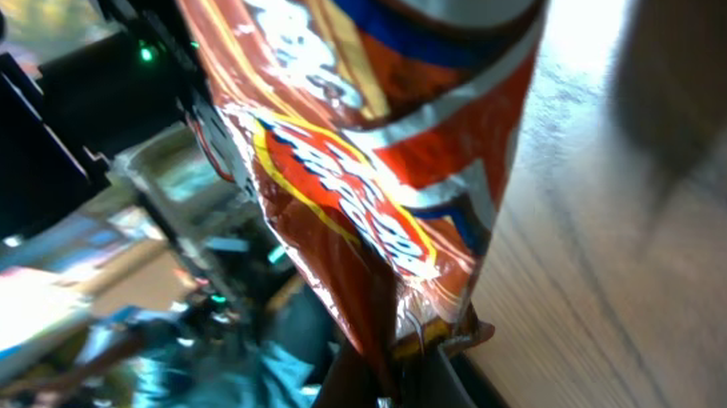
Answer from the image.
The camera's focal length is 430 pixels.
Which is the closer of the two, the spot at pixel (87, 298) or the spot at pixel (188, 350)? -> spot at pixel (188, 350)
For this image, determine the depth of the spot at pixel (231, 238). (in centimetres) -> 142
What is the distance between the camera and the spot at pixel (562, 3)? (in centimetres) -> 9
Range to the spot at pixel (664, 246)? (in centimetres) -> 11
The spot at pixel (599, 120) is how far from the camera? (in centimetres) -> 10
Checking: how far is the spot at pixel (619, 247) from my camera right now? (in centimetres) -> 12
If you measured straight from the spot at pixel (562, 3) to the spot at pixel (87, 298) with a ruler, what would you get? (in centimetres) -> 369
